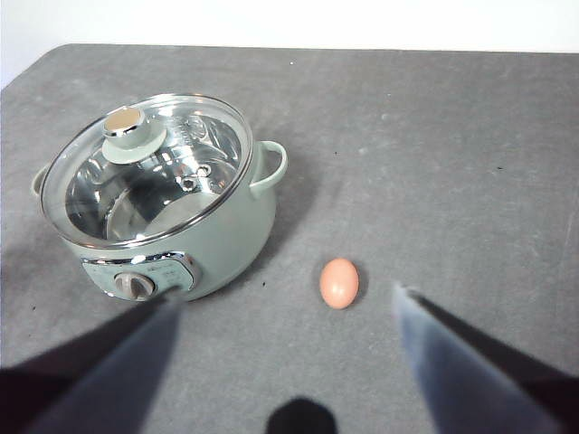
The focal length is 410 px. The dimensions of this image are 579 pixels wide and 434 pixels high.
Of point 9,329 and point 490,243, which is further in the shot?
point 9,329

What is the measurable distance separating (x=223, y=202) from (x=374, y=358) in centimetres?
22.1

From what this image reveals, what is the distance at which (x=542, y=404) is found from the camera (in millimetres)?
70

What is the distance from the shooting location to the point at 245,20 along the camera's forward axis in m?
0.812

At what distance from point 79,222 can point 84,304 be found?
5.10 inches

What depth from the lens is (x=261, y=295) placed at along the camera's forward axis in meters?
0.484

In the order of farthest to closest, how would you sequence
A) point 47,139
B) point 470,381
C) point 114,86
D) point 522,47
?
point 114,86 > point 47,139 > point 522,47 > point 470,381

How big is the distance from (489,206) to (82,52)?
3.085 ft

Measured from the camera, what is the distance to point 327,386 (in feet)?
1.336

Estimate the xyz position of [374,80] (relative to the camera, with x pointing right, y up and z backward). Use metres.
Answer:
(0.136, 0.234, -0.709)

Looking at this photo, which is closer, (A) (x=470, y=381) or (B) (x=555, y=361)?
(A) (x=470, y=381)

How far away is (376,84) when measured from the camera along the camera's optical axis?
703 millimetres

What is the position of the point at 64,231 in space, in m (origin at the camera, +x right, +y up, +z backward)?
(-0.236, -0.016, -0.417)

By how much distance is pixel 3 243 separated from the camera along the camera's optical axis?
60.6cm

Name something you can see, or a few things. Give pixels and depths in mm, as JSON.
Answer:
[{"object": "egg", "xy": [340, 282], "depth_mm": 438}]

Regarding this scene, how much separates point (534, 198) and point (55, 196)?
1.835 ft

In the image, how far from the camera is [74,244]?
0.406m

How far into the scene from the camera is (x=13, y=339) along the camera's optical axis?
0.498 metres
